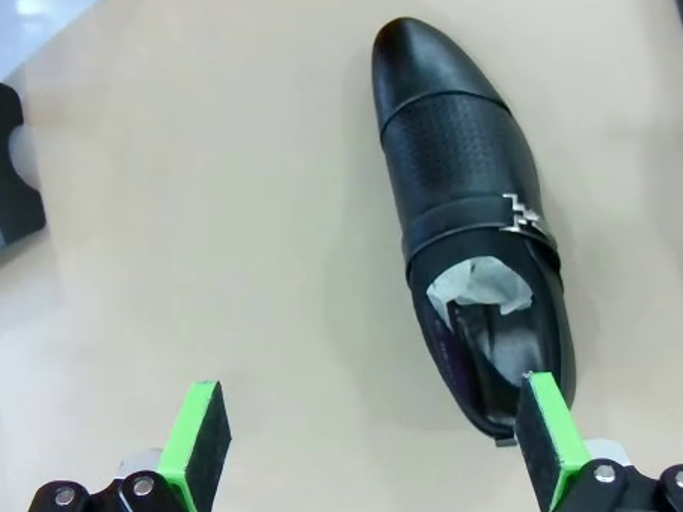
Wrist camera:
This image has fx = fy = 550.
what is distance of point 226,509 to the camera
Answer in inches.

17.5 inches

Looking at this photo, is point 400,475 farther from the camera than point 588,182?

yes

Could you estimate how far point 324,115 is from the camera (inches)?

15.3 inches

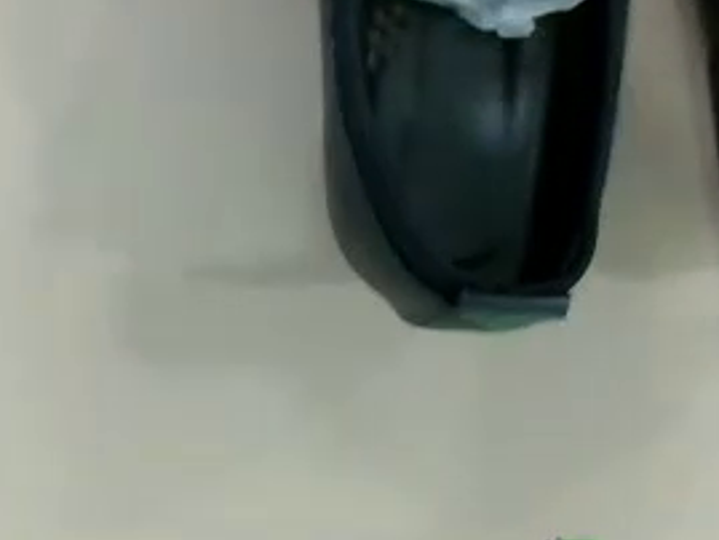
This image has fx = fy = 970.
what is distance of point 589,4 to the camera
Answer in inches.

8.8 inches

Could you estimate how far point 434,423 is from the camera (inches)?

12.7 inches

